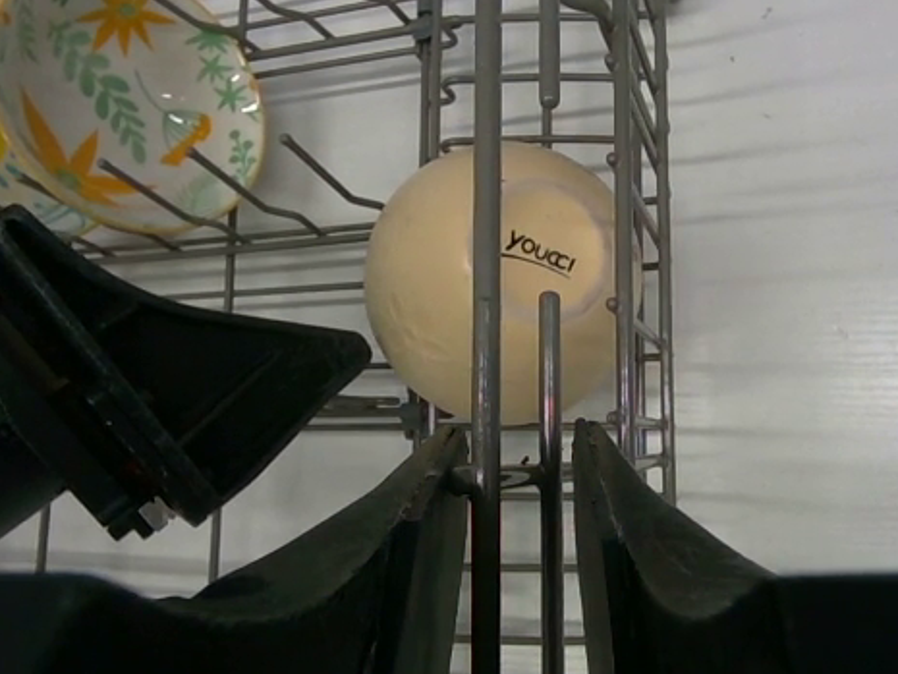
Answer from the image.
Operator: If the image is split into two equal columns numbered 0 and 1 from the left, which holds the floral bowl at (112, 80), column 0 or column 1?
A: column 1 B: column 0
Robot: B
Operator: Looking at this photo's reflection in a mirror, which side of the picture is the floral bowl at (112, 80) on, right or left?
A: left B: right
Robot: B
